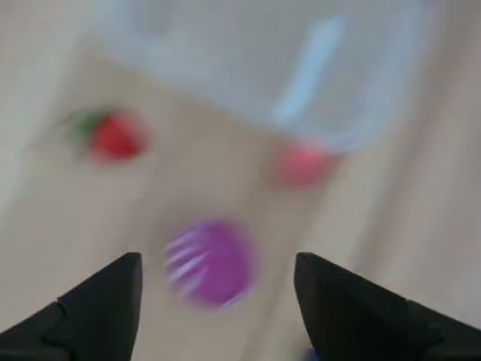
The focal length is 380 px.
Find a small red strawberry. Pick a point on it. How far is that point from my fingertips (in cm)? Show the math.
Where the fingertips would meet: at (222, 273), depth ~ 11.0 cm
Small red strawberry: at (110, 131), depth ~ 24.9 cm
Forward = object depth - fingertip depth = 24.9 - 11.0 = 13.9 cm
Right of the fingertips ~ -6.1 cm
Down from the fingertips ~ -6.9 cm
Total distance = sqrt(forward**2 + right**2 + down**2) = sqrt(13.9**2 + (-6.1)**2 + (-6.9)**2) = 16.7 cm
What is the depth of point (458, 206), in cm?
27.0
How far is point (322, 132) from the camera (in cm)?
25.9
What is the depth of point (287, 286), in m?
0.26
